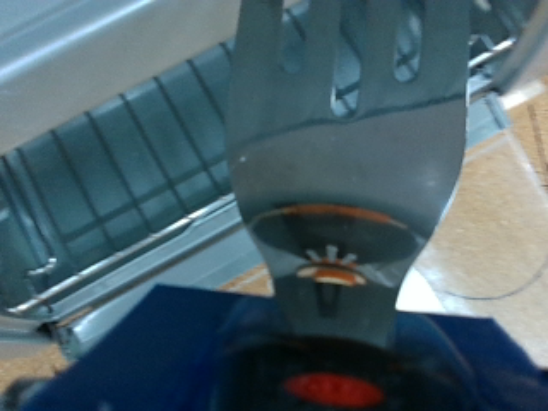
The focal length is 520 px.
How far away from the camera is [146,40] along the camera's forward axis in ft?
0.460

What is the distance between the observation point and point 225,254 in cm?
29.5

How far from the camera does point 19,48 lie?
0.435 feet

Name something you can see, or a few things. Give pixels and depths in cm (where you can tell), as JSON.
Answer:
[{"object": "oven rack", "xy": [120, 172], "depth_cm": 24.1}, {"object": "spatula blade", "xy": [351, 154]}]

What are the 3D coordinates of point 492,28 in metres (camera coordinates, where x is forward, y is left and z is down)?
(0.259, -0.103, -0.086)

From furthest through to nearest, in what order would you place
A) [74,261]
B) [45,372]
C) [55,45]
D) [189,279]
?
[45,372] → [189,279] → [74,261] → [55,45]

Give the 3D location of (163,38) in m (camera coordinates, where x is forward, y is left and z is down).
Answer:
(0.142, 0.032, -0.045)

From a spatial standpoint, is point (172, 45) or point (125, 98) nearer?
point (172, 45)

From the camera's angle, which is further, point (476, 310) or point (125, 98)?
point (476, 310)

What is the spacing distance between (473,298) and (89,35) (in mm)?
304

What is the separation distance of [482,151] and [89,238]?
22.5cm

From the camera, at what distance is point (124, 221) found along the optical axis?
23.7 cm

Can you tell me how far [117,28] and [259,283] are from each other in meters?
0.236

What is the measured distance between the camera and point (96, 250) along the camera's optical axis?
235 mm

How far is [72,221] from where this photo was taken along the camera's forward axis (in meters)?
0.238

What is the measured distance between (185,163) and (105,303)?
0.101 meters

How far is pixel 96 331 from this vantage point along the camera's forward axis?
0.946 feet

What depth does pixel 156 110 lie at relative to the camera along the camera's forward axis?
24.6 centimetres
